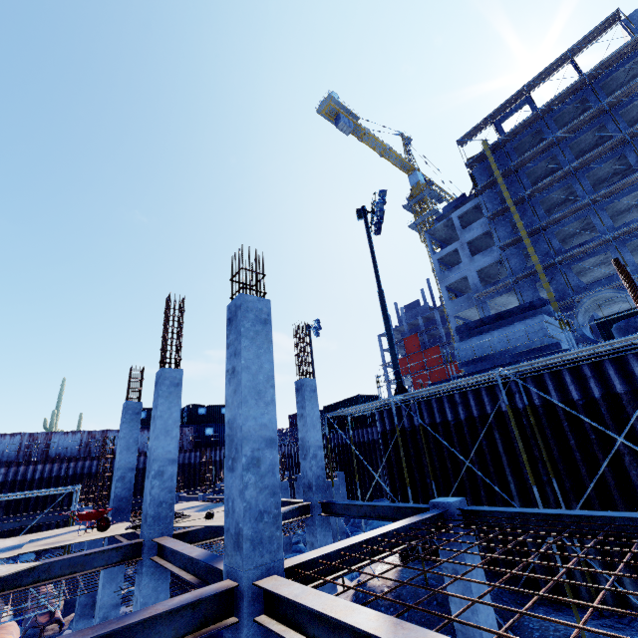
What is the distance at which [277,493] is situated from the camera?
468cm

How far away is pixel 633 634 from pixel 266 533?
926 centimetres

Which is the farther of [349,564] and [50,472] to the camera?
[50,472]

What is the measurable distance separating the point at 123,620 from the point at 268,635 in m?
1.72

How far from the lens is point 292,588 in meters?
3.73

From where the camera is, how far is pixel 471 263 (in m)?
37.5

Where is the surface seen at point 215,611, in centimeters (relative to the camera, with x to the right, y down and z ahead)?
(-127, 361, 394)

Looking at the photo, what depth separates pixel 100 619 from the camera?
9.95 metres

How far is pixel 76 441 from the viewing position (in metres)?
26.5

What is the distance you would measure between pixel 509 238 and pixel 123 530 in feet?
129

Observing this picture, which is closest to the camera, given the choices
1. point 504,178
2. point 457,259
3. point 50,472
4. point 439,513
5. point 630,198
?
point 439,513

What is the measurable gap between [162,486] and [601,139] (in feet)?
151

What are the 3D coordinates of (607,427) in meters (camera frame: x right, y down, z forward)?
(7.76, 2.91, 8.58)

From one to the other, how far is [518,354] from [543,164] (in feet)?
104

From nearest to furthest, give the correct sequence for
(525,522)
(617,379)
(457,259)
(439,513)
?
(525,522)
(439,513)
(617,379)
(457,259)

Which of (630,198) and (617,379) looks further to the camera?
(630,198)

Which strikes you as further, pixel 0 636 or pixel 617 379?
pixel 0 636

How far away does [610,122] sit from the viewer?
29359 mm

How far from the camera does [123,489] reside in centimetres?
1147

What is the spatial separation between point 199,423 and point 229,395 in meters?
36.4

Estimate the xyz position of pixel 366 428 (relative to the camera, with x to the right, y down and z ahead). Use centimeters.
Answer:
(377, 869, 2539)

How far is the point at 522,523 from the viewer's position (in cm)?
621

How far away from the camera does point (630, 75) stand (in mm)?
30547
